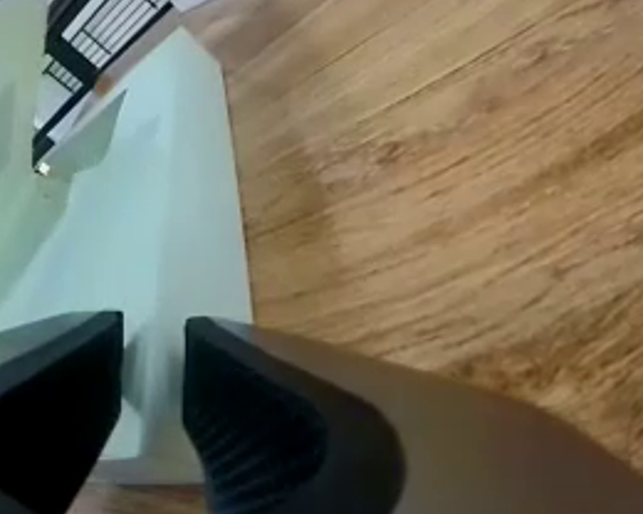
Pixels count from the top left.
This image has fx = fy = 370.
The spot at (283, 95) vs the spot at (461, 312), which is nearer the lens?
The spot at (461, 312).
Which is closer to where the photo was taken from, the spot at (288, 198) or the spot at (362, 260)?
The spot at (362, 260).
I'd like to know the distance between the spot at (490, 260) and the spot at (362, 260).
2 in.
What is the distance between the camera and the spot at (490, 260)?
5 in.
So how far is the spot at (461, 312) from the spot at (416, 107)?
4 in.
